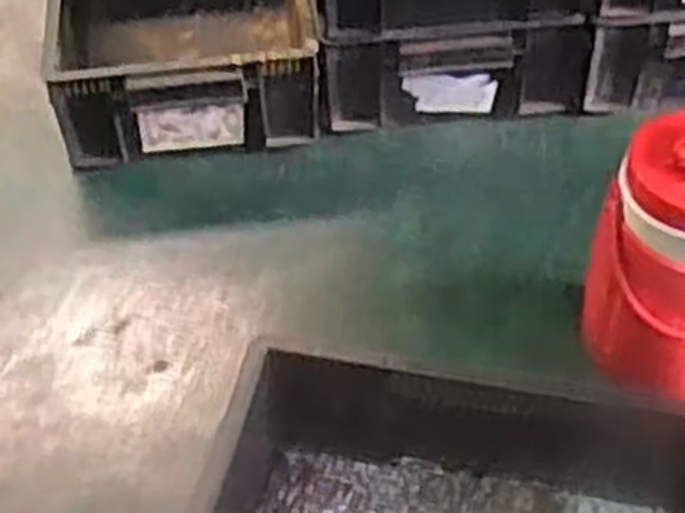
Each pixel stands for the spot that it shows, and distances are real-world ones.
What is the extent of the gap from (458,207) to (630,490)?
318mm

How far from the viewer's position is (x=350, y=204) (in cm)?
104.5

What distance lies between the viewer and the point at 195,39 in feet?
4.015

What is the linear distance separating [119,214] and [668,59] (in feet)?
1.778

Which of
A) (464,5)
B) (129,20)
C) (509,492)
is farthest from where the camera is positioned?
(129,20)

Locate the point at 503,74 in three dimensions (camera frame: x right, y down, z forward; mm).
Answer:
(155, -175, 1074)

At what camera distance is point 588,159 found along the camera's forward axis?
1.029m

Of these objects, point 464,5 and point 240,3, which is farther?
point 240,3

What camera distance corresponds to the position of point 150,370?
898mm

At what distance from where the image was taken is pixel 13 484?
813mm

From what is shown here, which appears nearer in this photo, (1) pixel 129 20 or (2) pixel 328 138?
(2) pixel 328 138

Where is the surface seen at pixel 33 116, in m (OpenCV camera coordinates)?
(-0.311, -0.141, 1.115)

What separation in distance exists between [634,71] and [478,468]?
461 mm

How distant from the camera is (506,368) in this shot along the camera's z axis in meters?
0.852

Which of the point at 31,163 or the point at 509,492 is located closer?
the point at 509,492

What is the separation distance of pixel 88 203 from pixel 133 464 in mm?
304

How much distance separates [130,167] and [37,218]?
0.331 feet

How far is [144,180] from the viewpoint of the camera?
1.063 m

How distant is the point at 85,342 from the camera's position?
0.924m

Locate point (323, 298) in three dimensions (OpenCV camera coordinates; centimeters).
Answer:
(-1.6, 3.7, 96.4)

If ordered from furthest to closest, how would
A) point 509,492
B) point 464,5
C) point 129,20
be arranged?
point 129,20 > point 464,5 > point 509,492

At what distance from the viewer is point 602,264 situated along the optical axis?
2.717 feet

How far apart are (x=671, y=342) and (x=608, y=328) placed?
47 mm
